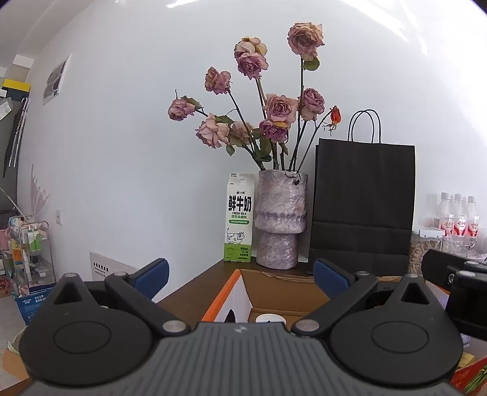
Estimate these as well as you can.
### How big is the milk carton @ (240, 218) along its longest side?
231 mm.

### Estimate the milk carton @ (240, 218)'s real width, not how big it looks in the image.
70 mm.

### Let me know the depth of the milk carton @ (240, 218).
583 mm.

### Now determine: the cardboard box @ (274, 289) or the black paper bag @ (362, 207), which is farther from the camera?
The black paper bag.

